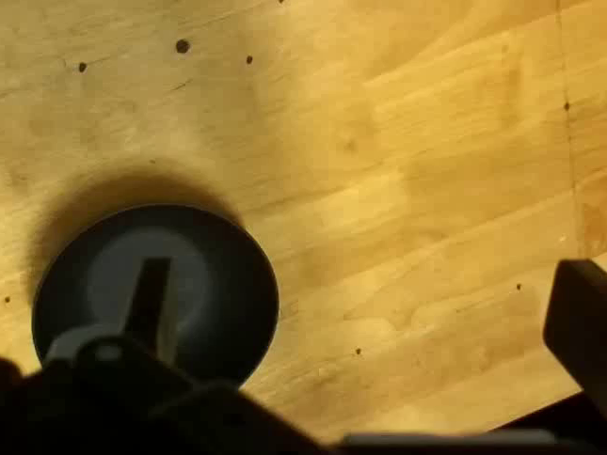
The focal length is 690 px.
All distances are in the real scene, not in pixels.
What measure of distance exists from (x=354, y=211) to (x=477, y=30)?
140 millimetres

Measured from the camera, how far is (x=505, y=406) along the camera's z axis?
22.74 inches

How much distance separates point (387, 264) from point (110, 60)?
23.5 centimetres

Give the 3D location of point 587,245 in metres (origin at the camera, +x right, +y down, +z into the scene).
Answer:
(0.214, 0.015, 0.546)

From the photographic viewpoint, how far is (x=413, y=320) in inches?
20.50

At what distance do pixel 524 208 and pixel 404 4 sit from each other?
0.176 meters

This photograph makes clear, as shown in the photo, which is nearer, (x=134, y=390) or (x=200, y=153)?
(x=134, y=390)

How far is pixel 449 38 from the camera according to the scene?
17.98 inches

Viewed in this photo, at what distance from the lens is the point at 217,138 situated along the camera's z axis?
1.414 ft

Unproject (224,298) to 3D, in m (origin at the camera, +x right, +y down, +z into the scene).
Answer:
(-0.052, 0.047, 0.450)

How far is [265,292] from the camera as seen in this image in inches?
17.50

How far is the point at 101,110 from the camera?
0.404m

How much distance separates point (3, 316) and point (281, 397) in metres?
0.206

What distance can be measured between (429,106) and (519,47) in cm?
7.1

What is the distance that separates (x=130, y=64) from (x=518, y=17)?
0.251 m

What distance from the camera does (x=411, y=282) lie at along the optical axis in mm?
509

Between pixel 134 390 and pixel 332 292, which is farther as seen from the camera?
pixel 332 292

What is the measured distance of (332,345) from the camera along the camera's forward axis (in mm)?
506

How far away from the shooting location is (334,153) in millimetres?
458

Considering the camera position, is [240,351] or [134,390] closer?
[134,390]

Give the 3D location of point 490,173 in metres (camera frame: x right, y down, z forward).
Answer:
(0.130, -0.037, 0.499)
